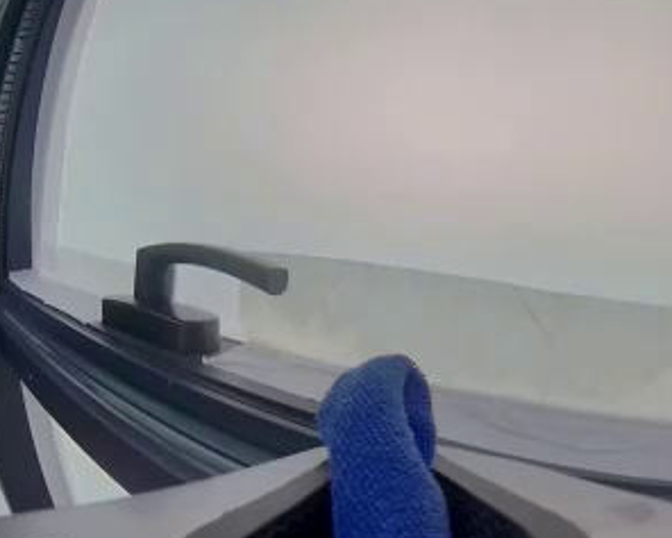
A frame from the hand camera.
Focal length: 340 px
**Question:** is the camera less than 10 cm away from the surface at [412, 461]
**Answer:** Yes

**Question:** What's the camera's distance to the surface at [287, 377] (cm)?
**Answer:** 16.9

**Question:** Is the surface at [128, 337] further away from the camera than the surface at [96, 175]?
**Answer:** No

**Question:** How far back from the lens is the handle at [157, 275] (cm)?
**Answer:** 21.8

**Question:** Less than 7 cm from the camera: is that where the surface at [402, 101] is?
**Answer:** No

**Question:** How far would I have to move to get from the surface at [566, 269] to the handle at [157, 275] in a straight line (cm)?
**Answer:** 23.3

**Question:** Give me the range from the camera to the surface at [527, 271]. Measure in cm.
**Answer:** 13.2

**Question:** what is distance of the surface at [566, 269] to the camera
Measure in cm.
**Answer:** 12.4

